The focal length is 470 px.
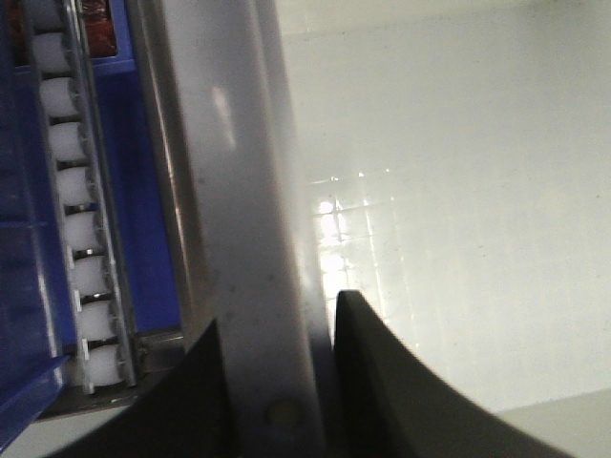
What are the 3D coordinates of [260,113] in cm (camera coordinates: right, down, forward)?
(-0.5, -1.6, 7.6)

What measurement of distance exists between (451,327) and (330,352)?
0.747ft

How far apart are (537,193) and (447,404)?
0.272 metres

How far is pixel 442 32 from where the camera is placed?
11.86 inches

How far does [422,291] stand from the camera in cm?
30.1

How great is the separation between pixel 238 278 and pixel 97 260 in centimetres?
32.6

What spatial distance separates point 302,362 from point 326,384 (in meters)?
0.024

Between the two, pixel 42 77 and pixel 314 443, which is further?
pixel 42 77

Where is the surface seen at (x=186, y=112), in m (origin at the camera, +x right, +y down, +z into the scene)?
(-0.017, -0.015, 0.075)

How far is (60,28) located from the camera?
37.5 centimetres

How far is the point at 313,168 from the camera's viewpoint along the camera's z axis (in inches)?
11.79

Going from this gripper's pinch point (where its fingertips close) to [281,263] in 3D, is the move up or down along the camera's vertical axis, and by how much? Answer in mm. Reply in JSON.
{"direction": "up", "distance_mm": 21}

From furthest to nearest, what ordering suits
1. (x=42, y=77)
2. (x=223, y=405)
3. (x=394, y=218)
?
(x=42, y=77), (x=394, y=218), (x=223, y=405)

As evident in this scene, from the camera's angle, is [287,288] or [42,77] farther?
[42,77]

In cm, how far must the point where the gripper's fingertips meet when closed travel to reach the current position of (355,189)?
18.8

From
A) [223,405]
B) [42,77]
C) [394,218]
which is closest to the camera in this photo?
[223,405]

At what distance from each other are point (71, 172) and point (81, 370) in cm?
15.2

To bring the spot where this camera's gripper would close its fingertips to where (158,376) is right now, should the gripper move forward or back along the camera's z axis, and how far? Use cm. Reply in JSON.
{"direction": "forward", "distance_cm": 15.9}

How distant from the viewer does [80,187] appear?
372 mm

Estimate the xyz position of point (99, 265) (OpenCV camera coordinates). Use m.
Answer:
(-0.149, 0.043, 0.370)

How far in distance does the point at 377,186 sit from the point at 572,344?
160mm

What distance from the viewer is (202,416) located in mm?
69

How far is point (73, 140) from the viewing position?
374mm

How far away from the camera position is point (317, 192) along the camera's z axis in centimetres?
30.0

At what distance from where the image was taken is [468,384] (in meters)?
0.295

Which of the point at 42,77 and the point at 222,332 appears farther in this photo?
the point at 42,77

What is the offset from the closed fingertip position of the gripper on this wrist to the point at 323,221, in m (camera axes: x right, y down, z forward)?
(0.019, -0.022, 0.181)
